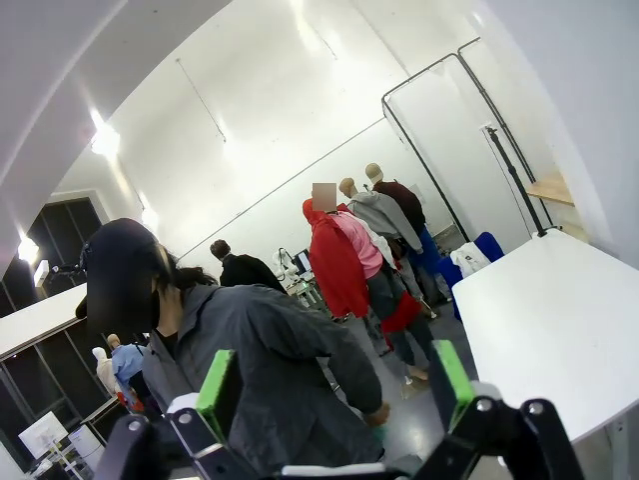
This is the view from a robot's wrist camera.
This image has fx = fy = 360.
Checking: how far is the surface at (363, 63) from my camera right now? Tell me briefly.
The depth is 5.24 meters.
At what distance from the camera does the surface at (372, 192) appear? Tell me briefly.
Approximately 3.22 meters.
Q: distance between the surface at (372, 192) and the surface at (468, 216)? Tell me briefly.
Approximately 1.01 meters.
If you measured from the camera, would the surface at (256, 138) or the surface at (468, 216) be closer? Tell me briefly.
The surface at (468, 216) is nearer the lens.
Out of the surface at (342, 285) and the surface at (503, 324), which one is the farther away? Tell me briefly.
The surface at (342, 285) is the farther one.
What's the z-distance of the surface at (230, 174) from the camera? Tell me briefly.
Maybe 6.02 meters.
